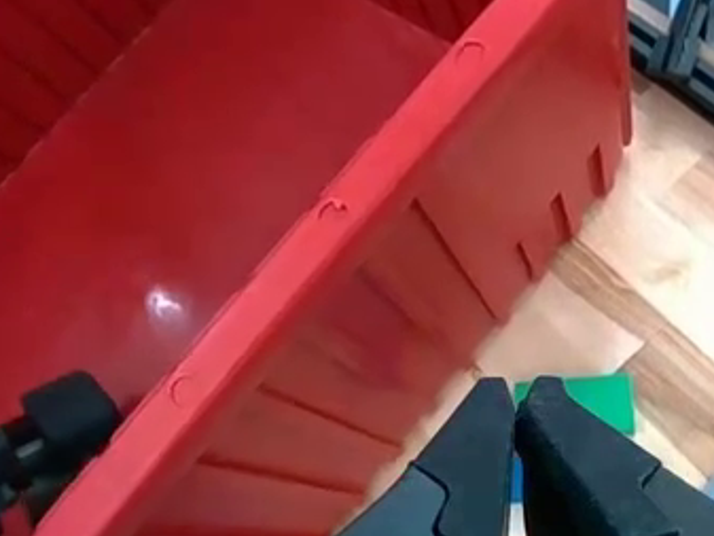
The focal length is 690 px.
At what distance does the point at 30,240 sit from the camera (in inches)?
20.56

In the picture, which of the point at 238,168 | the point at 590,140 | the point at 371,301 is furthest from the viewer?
the point at 238,168

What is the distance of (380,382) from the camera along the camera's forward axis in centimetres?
30.5

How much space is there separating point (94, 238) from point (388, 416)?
0.880 ft

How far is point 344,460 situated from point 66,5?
38.4 cm

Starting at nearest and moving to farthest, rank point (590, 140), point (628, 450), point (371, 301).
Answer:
point (628, 450)
point (371, 301)
point (590, 140)

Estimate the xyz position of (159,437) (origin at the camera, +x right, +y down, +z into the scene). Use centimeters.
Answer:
(-5.5, 4.8, 20.3)

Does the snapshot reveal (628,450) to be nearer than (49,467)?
Yes

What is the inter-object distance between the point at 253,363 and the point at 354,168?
0.07m

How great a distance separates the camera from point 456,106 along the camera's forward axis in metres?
0.21

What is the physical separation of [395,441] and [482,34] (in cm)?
22.2

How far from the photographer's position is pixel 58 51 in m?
0.53

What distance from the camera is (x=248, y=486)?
0.26 metres

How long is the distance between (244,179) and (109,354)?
0.14 metres

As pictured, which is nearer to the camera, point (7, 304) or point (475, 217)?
point (475, 217)

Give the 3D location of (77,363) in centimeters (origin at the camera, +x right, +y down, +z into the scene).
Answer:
(-17.6, 6.2, 47.0)

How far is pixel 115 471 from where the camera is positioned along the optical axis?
0.20m

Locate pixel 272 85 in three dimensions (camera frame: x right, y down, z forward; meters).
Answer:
(-0.055, -0.124, 0.488)

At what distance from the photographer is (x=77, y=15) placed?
20.56 inches

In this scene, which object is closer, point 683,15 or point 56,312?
point 683,15

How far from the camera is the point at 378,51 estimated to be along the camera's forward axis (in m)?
0.47

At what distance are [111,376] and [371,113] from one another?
9.16 inches

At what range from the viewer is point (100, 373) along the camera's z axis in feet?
1.51
